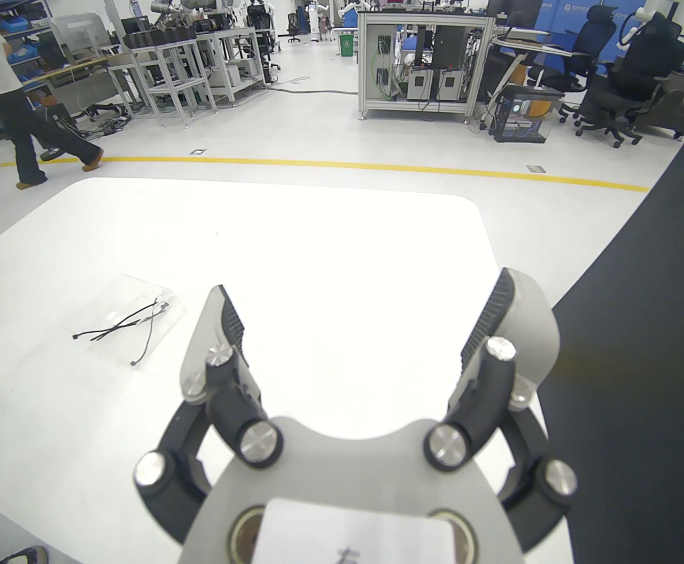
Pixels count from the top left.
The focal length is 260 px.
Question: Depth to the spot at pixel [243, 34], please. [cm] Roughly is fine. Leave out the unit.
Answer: 344

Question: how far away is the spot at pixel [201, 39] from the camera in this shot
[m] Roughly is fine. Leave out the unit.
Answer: 2.78

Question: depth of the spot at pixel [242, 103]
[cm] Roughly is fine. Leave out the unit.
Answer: 351

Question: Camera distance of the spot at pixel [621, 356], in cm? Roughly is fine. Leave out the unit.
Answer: 43

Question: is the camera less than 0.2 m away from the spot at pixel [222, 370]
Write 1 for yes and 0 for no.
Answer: 1

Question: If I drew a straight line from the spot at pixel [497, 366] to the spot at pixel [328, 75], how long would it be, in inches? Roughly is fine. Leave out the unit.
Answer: 226

